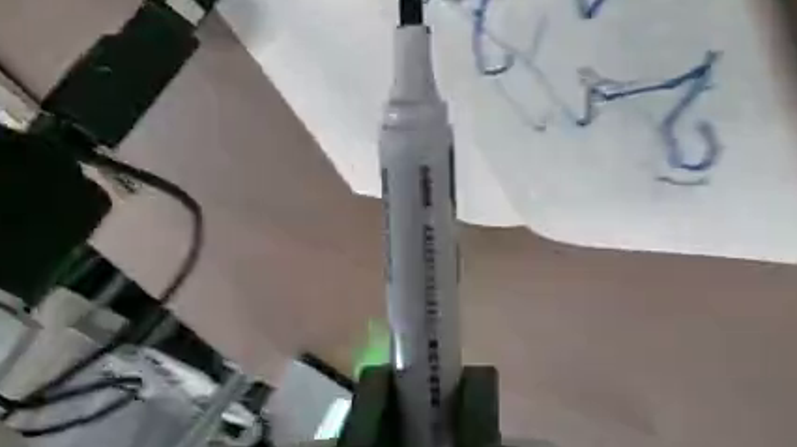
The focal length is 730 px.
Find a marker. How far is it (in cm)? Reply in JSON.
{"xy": [416, 133], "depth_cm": 13.3}
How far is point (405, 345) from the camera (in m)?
0.139
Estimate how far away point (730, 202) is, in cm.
26.3
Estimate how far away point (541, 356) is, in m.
0.495
